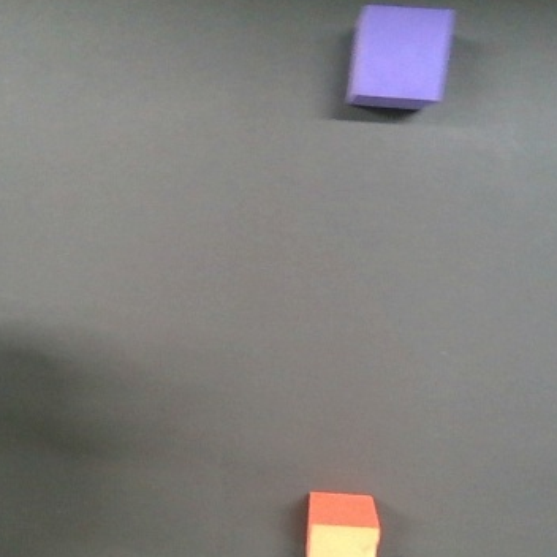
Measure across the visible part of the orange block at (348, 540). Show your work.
Real size: about 6.5 cm
Endpoints: (305, 538), (379, 542)
Size in pixels = sqrt((379 - 305)^2 + (542 - 538)^2) = 74 px
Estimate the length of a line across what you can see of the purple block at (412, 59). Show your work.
Real size: about 6.8 cm
Endpoints: (352, 52), (447, 63)
Size in pixels = sqrt((447 - 352)^2 + (63 - 52)^2) = 96 px
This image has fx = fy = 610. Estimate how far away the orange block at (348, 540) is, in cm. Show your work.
Distance = focal length * real size / size in pixels = 610 * 6.5 / 74 = 53.6 cm
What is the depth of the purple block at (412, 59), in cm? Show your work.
Distance = focal length * real size / size in pixels = 610 * 6.8 / 96 = 43.2 cm
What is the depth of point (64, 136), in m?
0.529
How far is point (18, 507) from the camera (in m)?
0.637
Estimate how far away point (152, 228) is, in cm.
54.3
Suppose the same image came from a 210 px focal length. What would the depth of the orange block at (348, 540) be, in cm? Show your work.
Distance = focal length * real size / size in pixels = 210 * 6.5 / 74 = 18.4 cm
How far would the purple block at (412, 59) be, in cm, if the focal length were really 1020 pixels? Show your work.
Distance = focal length * real size / size in pixels = 1020 * 6.8 / 96 = 72.2 cm
